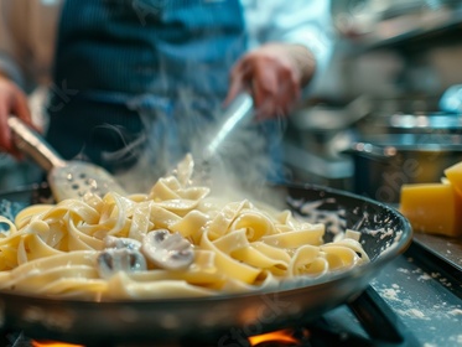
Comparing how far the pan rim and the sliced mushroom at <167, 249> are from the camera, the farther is the sliced mushroom.
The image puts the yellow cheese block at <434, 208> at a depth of 22.7 in.
